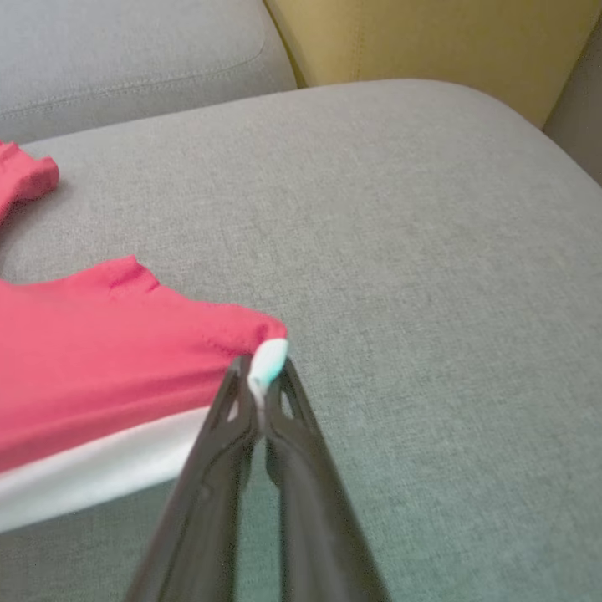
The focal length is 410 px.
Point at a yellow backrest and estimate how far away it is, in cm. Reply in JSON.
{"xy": [498, 47], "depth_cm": 42.5}
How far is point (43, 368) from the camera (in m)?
0.18
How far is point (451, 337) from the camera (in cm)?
20.1
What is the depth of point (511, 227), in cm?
24.4
